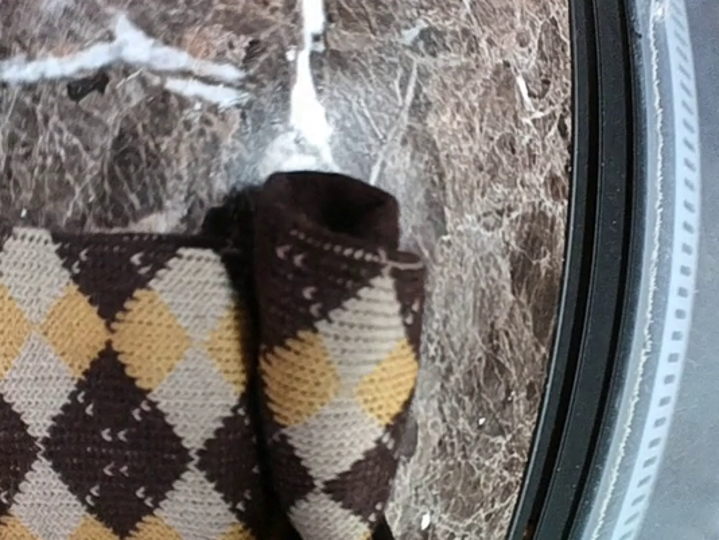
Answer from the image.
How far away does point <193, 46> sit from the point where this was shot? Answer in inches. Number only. 3.3
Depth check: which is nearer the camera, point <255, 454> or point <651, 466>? point <255, 454>
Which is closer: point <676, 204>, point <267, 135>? point <267, 135>
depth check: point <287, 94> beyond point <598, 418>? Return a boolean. False
